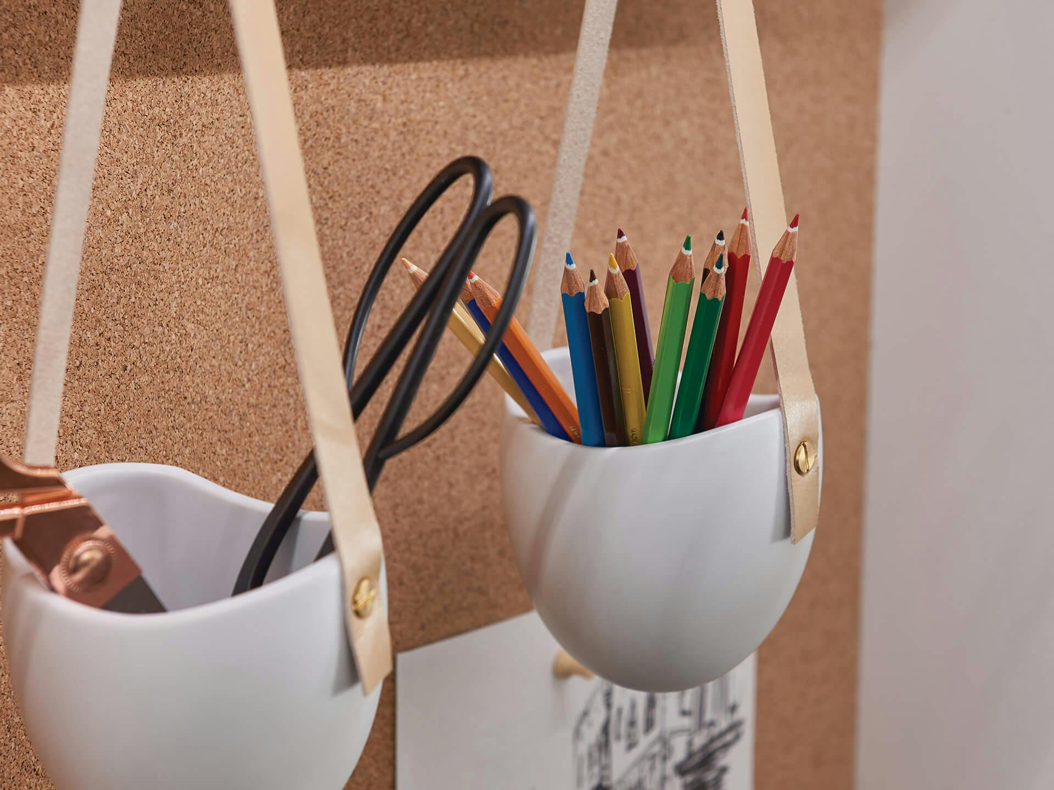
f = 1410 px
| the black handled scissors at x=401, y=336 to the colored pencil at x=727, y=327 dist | 10.9 centimeters |
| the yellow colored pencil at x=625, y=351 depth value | 42.4 centimeters |
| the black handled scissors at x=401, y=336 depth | 38.7 centimeters |
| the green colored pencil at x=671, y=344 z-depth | 42.3 centimeters |
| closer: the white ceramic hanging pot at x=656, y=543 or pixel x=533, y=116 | the white ceramic hanging pot at x=656, y=543 |
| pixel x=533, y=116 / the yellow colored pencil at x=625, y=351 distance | 17.6 centimeters |
